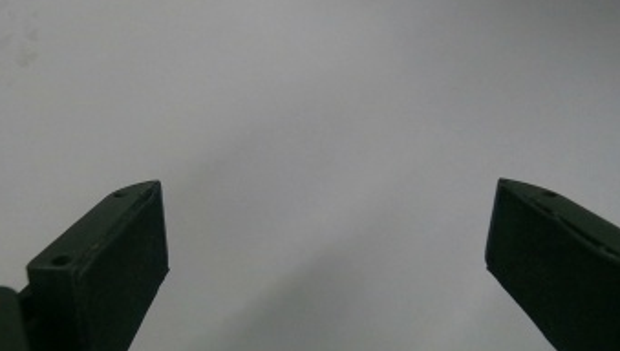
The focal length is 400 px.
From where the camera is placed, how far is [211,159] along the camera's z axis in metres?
0.180

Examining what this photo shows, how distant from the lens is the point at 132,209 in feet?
0.268

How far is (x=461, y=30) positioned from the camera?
0.691 ft

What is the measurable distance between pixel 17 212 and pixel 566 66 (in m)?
0.264

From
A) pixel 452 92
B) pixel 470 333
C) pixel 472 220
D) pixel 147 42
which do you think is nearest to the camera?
pixel 470 333

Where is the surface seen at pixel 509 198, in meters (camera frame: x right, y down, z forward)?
(0.044, 0.005, 0.091)

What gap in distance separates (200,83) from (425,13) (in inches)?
5.00

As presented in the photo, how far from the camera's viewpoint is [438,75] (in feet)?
0.642

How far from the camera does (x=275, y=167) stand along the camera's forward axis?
0.577 feet

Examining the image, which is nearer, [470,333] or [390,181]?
[470,333]

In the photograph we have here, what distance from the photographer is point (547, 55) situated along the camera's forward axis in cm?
19.7

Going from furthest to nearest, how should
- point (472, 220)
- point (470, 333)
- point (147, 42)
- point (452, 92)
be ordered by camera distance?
1. point (147, 42)
2. point (452, 92)
3. point (472, 220)
4. point (470, 333)

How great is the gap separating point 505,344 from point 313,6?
0.192 m

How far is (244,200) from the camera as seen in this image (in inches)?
6.62

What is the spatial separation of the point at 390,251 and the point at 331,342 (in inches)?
1.57

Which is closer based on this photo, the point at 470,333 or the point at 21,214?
the point at 470,333

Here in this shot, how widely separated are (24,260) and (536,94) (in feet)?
0.778

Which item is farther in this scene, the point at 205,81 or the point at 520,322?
the point at 205,81

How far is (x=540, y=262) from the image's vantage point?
0.082 metres

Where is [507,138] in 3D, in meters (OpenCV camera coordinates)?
(0.084, -0.016, 0.175)

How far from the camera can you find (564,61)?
195 mm

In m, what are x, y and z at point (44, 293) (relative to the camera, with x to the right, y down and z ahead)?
(-0.043, 0.019, 0.061)

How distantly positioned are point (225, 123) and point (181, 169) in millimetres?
31
